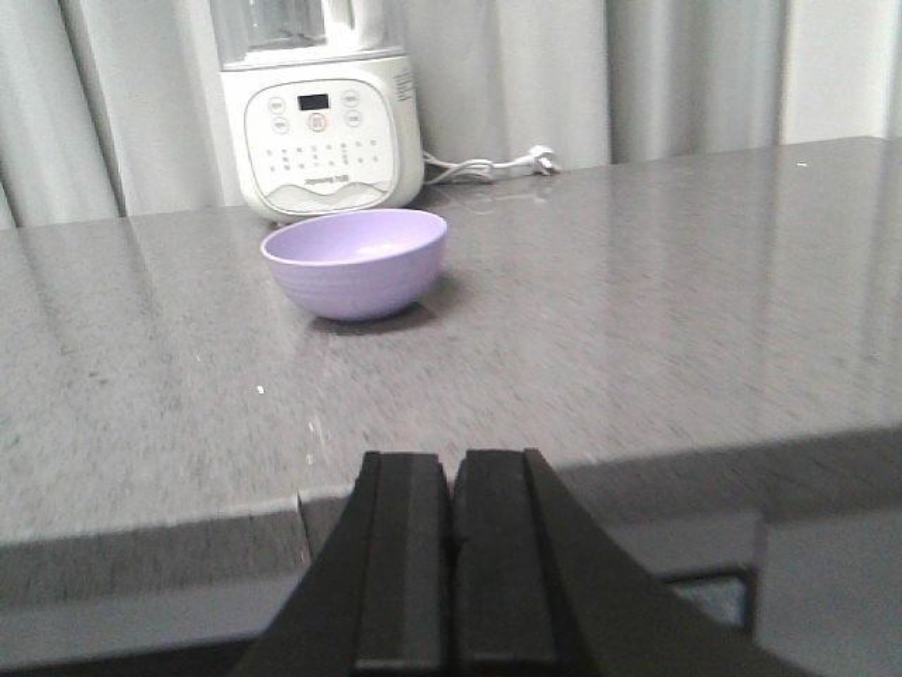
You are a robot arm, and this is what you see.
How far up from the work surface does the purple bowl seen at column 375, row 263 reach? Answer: 58 millimeters
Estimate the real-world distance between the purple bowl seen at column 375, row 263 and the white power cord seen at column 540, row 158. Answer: 503 millimeters
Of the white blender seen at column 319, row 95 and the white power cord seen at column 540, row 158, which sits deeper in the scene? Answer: the white power cord
